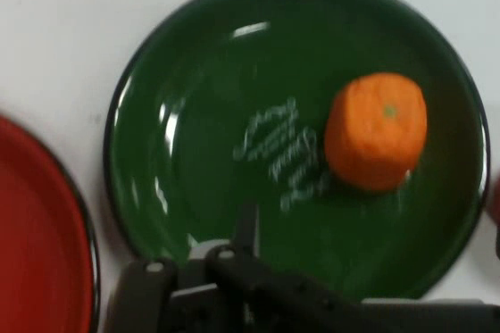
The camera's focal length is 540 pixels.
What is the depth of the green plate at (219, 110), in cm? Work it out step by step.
True size ≈ 22.2 cm
Edges: (116, 90), (488, 167)
Size in the image = √((488 - 116)² + (167 - 90)²) = 380 px
Distance from the camera = focal length × true size / size in the image = 540 × 22.2 / 380 = 31.5 cm
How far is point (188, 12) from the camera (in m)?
0.34
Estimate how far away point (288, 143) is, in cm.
34.3
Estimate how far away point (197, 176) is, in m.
0.34
